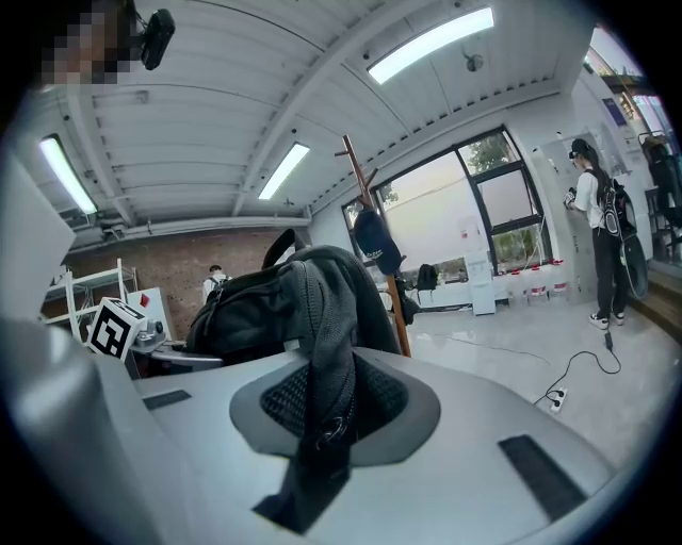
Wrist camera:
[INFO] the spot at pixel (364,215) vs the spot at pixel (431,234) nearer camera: the spot at pixel (364,215)
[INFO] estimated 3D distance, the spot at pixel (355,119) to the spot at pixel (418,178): 5.0 ft
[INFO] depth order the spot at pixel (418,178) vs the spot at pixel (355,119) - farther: the spot at pixel (418,178)
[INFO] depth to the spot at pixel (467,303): 6.7 ft
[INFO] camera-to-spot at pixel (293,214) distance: 12.6 ft
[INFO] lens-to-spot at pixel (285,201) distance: 9.8 ft
